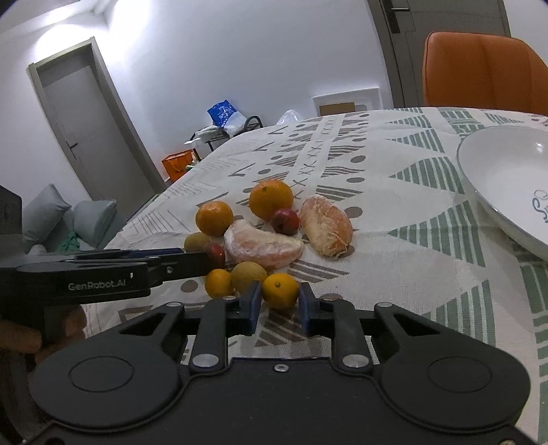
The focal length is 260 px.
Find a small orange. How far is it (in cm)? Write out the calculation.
Location: (271, 195)
Opposite edges: (250, 209), (289, 187)
Apparent size = √((289 - 250)² + (209 - 187)²) = 45 px
Real size ≈ 4.3 cm
Distance from the camera = focal length × real size / apparent size = 260 × 4.3 / 45 = 24.8 cm
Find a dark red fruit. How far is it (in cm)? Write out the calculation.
Location: (284, 221)
Opposite edges: (272, 218), (299, 224)
Apparent size = √((299 - 272)² + (224 - 218)²) = 28 px
Real size ≈ 2.4 cm
Distance from the camera = focal length × real size / apparent size = 260 × 2.4 / 28 = 22.3 cm
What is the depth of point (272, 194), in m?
0.233
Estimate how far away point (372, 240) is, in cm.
18.5
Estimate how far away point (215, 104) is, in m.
1.741
